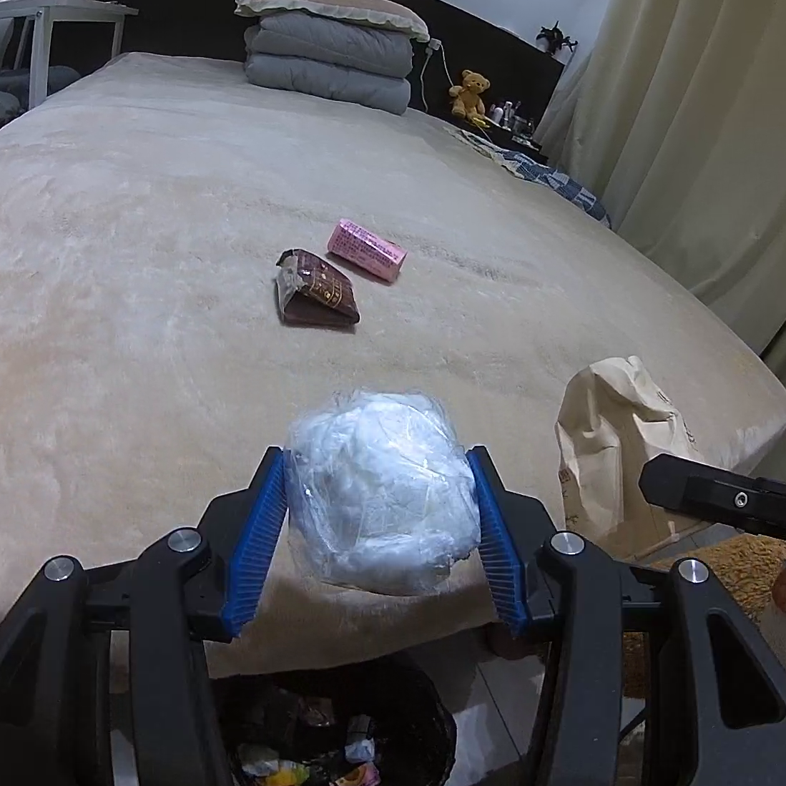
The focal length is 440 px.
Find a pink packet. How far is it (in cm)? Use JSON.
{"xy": [366, 249], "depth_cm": 36.3}
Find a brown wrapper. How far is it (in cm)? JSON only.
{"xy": [317, 300], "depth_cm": 29.3}
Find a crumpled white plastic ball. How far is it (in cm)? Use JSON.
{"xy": [382, 488], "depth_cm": 9.1}
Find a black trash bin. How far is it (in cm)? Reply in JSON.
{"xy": [413, 703], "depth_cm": 39.2}
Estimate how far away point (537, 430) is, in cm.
30.0
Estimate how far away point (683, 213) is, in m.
1.251
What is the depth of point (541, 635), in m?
0.060
